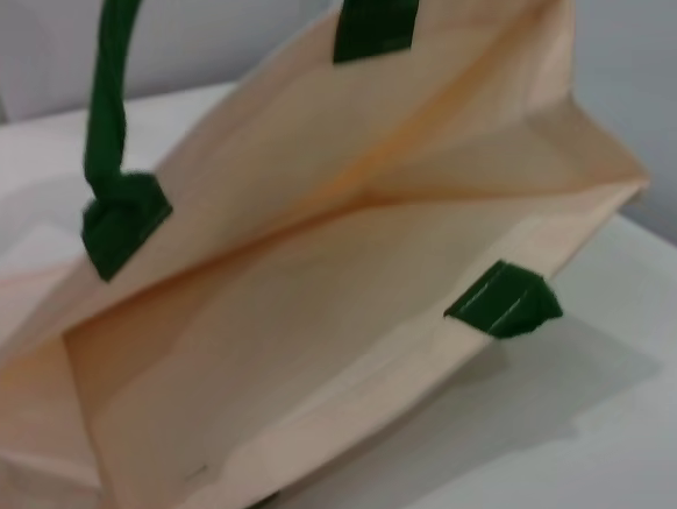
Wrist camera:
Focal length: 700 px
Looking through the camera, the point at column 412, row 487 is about 36 cm away.
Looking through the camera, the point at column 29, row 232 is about 51 cm away.
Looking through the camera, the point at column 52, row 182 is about 58 cm away.
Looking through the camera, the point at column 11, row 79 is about 69 cm away.
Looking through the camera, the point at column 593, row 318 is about 46 cm away.
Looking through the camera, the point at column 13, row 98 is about 70 cm away.
